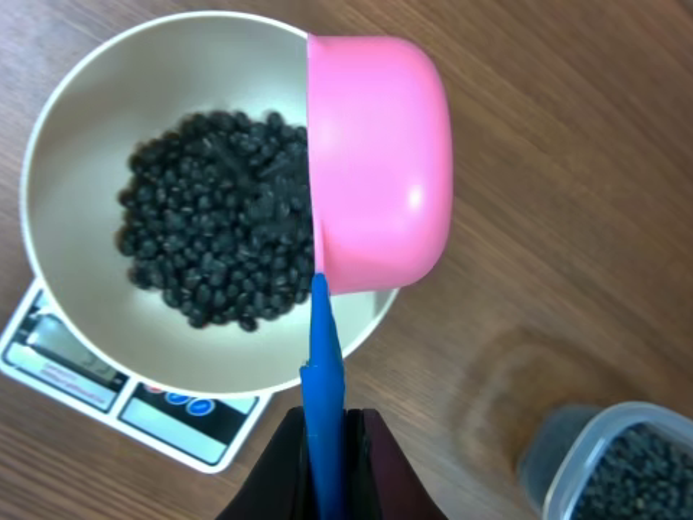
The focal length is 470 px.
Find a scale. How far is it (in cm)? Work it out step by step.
Location: (194, 428)
Endpoints: (9, 323), (246, 438)
Size in the image = sqrt((246 - 9)^2 + (438 - 323)^2) = 263 px
Actual size: about 15.4 cm
Depth = focal length * actual size / size in the image = 470 * 15.4 / 263 = 27.5 cm
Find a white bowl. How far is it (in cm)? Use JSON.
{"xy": [211, 59], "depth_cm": 22.5}
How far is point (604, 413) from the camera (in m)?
0.29
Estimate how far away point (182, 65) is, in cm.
22.4
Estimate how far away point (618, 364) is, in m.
0.36
